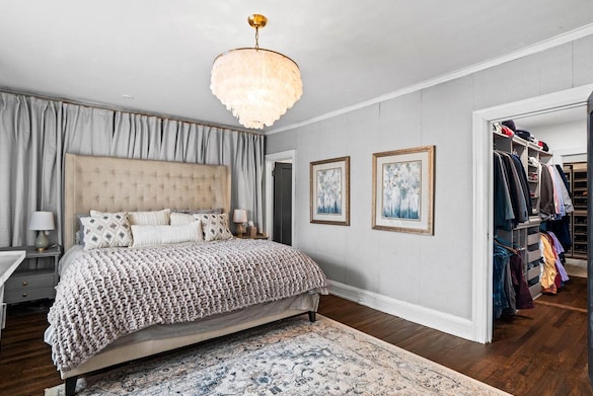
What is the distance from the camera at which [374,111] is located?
385cm

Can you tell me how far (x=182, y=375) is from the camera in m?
2.27

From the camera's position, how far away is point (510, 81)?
2726 mm

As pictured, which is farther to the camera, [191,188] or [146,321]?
[191,188]

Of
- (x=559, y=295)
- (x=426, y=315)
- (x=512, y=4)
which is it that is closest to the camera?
(x=512, y=4)

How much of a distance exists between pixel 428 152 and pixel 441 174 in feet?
0.87

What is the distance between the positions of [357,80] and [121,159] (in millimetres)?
3059

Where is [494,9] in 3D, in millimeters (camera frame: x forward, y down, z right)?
(2096, -1181, 1237)

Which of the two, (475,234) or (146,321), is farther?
(475,234)

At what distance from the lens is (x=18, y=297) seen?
3272 mm

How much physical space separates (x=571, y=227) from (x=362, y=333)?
4.82 metres

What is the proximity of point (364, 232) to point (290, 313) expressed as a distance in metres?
1.39

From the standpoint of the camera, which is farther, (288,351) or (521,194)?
(521,194)

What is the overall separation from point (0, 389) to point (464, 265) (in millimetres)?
3619

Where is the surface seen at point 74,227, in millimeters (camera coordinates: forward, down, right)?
(3778, 343, -2587)

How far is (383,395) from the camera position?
6.72ft

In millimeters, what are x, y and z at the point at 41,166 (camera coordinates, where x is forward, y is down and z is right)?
(3766, -362, -2958)

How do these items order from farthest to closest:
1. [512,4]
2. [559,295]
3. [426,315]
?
1. [559,295]
2. [426,315]
3. [512,4]

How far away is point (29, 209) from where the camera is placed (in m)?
3.67

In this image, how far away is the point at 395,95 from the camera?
11.8ft

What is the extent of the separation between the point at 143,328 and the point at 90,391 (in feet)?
1.52

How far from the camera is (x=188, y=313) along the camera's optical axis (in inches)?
92.9

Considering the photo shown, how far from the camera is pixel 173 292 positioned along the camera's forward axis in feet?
7.72
